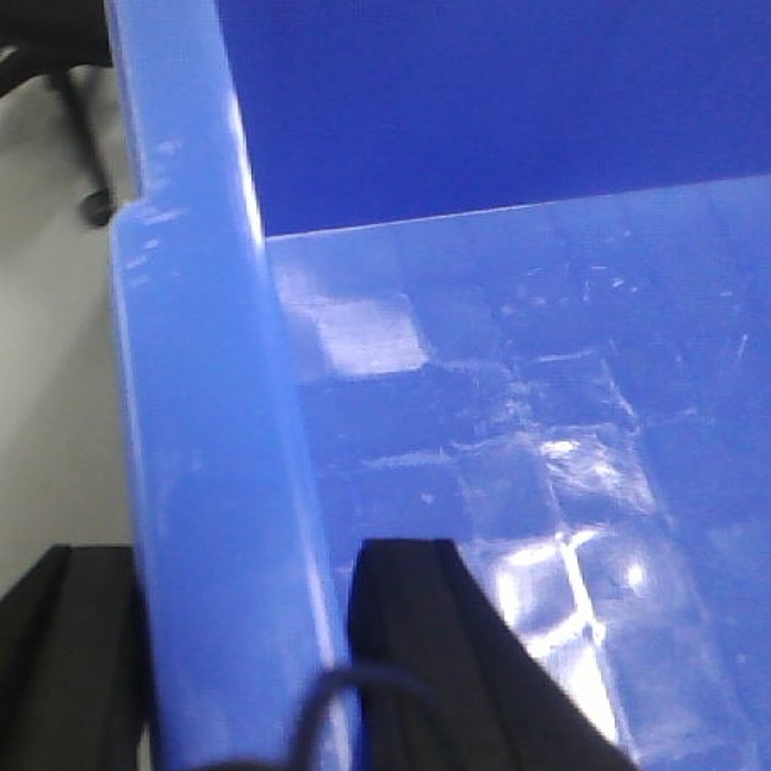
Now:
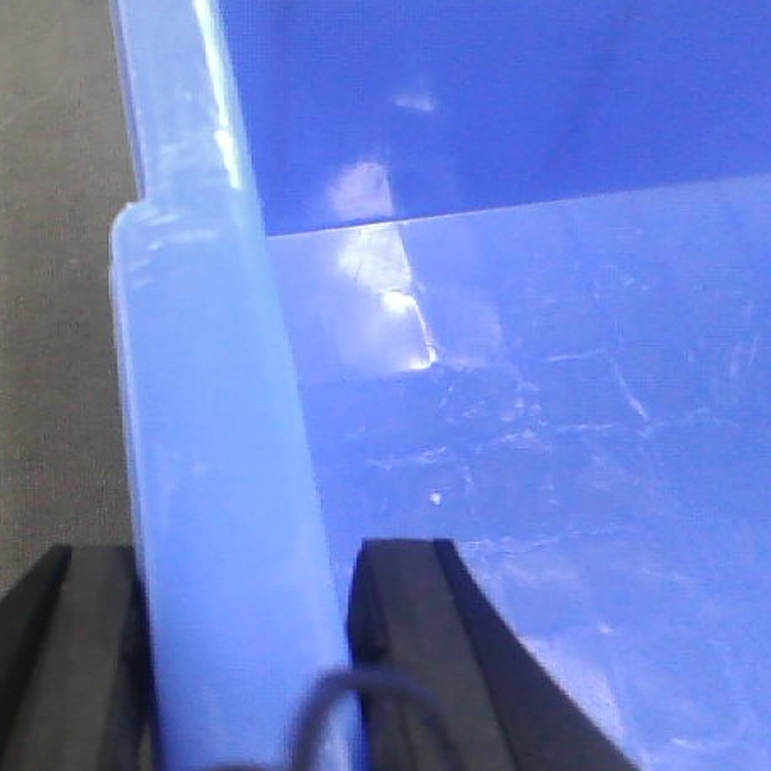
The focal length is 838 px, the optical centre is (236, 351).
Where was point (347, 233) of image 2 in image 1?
[340, 234]
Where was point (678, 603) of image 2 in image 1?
[668, 598]
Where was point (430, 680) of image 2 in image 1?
on the gripper
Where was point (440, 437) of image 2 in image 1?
[433, 435]
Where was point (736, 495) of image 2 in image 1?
[724, 491]
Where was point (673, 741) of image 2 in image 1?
[665, 740]
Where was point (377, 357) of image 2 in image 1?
[371, 357]
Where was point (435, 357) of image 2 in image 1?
[426, 358]
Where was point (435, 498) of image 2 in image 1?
[427, 498]
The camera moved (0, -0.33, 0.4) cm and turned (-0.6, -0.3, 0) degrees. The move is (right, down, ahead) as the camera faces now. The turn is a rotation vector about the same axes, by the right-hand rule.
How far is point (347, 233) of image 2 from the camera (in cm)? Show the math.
Same point in image 1: (340, 234)
Lens distortion: small
Without the rotation = (340, 234) rotated by (0.6, 0.3, 0) degrees = (345, 225)
Disparity in y = 225 - 233 = -8 px, too small to triangulate
Depth by eye ≈ 32.8 cm
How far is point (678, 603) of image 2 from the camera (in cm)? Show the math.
Same point in image 1: (668, 598)
Lens distortion: small
Without the rotation = (668, 598) rotated by (0.6, 0.3, 0) degrees = (672, 589)
Disparity in y = 589 - 603 = -14 px
Pixels from centre = 589 - 351 = 238 px
Depth = (focal length · move down - pixels from centre · move ahead) / disparity = (838 · (-0.33) - 238 · 0.4) / (-14) = (-276.54 - 95.2) / (-14) = -371.74 / (-14) = 26.6 cm
